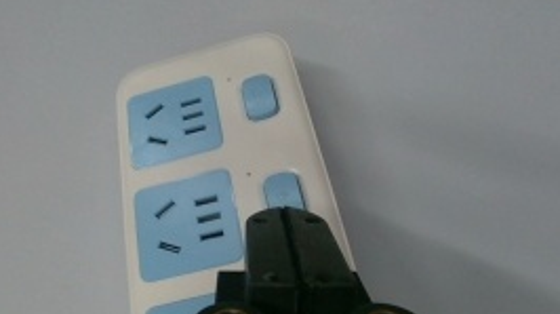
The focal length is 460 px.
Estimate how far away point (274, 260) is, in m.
0.083
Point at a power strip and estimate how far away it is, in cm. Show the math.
Position in the image: (222, 159)
Edge pixels: (125, 230), (324, 170)
Size in the image = √((324 − 125)² + (230 − 170)²) = 208 px
True size ≈ 6.8 cm
Depth = focal length × true size / size in the image = 460 × 6.8 / 208 = 15.0 cm
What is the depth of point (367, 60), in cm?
19.3
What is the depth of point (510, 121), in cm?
16.8
